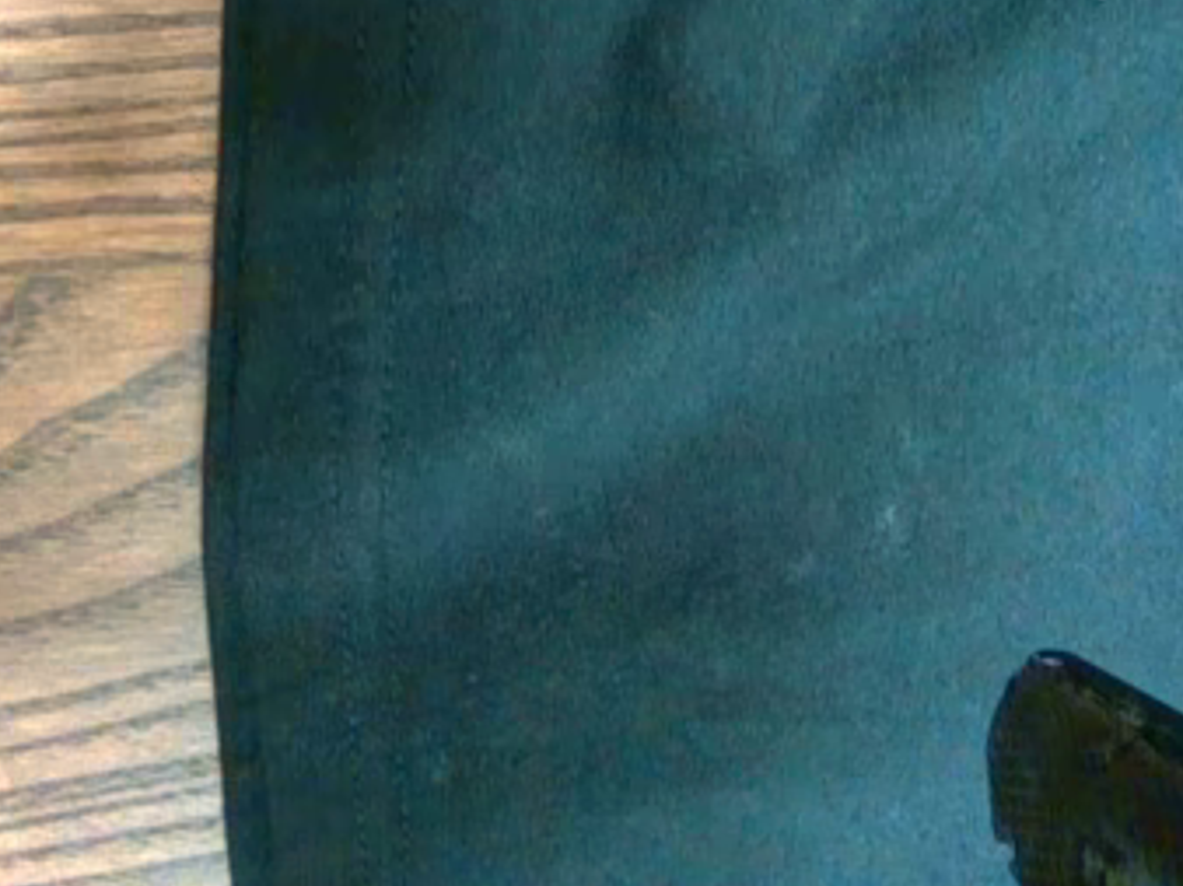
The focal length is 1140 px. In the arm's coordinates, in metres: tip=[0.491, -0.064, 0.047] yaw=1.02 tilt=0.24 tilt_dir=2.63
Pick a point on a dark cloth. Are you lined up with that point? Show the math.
Dark cloth: pixel (901, 267)
Where the gripper would land: (462, 466)
Offset right in the image ≈ 0.053 m
Offset up in the image ≈ 0.026 m
Image right, in the arm's axes = (cos(yaw), sin(yaw)) = (cos(1.02), sin(1.02)) = (0.523, 0.852)
Image up, in the arm's axes = (-sin(yaw), cos(yaw)) = (-0.852, 0.523)
Move = offset right · image right + offset up · image up = 0.053 · (0.523, 0.852) + 0.026 · (-0.852, 0.523) = (0.006, 0.059) m
Goal = tip + move = (0.491, -0.064) + (0.006, 0.059) = (0.497, -0.005) m
Distance to move = √(0.006² + 0.059²) = 0.059 m
Lined up (within 0.02 m)? 0.059 ≥ 0.02, so no
